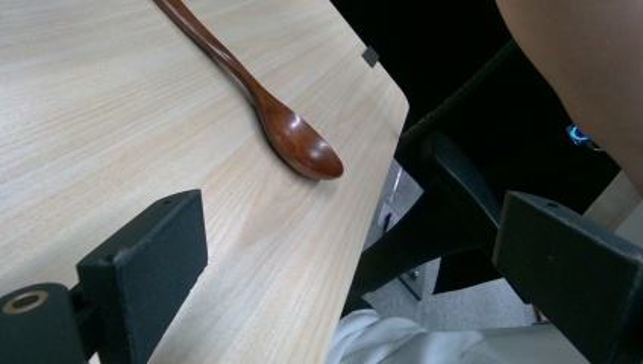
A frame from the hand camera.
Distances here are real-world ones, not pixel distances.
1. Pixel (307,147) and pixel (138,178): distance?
10.4 cm
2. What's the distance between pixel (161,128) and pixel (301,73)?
15.1 cm
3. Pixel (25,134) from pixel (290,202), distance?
12.3 cm
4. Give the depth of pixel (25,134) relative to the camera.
12.0 cm
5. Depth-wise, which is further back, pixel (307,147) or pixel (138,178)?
pixel (307,147)
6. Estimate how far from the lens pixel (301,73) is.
28.2 cm
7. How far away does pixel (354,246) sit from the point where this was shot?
22.0 cm
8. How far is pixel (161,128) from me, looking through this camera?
16.1 cm
